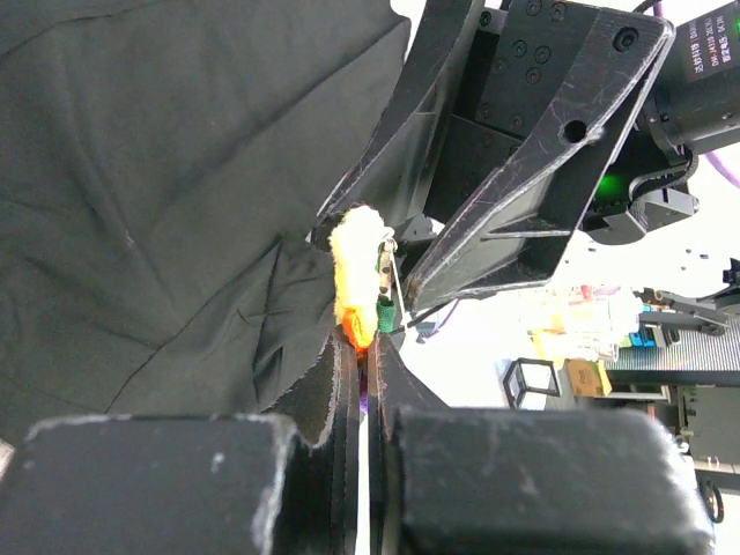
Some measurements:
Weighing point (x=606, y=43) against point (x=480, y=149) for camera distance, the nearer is point (x=606, y=43).
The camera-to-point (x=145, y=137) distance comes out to 29.9 cm.
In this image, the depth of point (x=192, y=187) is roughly 32.6 cm.
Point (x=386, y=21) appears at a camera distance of 57.2 cm.
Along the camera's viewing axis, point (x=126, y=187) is 28.5 cm out.
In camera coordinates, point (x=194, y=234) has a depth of 32.2 cm.
